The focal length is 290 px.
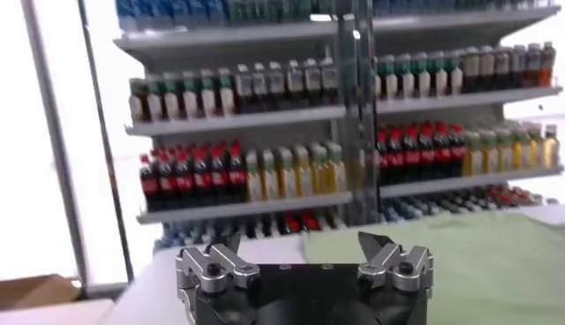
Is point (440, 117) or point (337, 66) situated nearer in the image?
point (337, 66)

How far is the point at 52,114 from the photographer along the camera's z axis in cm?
169.2

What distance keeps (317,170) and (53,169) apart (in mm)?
1590

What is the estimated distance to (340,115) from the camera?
1.19 m

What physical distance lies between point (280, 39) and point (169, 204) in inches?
32.66

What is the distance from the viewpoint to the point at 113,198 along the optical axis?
1.08 meters

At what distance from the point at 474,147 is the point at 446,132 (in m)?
0.15

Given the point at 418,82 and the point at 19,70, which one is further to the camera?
the point at 19,70

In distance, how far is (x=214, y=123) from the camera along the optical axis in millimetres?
1167

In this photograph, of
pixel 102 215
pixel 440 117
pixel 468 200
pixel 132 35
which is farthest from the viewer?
pixel 102 215

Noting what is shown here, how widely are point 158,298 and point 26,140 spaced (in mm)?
1835

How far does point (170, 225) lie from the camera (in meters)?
1.44

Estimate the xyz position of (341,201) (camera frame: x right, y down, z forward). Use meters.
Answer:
(0.246, 0.145, 1.225)

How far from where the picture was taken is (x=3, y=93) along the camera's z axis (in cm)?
166.4

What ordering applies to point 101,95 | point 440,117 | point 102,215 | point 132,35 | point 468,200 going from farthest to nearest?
point 102,215 → point 440,117 → point 468,200 → point 132,35 → point 101,95

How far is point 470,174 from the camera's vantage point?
1299 millimetres

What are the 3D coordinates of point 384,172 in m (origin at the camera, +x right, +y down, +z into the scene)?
(0.444, 0.024, 1.271)

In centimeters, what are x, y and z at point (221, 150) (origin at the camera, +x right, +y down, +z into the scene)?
(-26.9, -7.2, 127.3)

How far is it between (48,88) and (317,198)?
168.7cm

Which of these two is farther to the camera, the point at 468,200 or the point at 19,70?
the point at 19,70

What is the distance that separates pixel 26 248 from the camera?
70.63 inches

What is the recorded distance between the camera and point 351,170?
1.22m

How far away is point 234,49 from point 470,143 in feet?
3.74
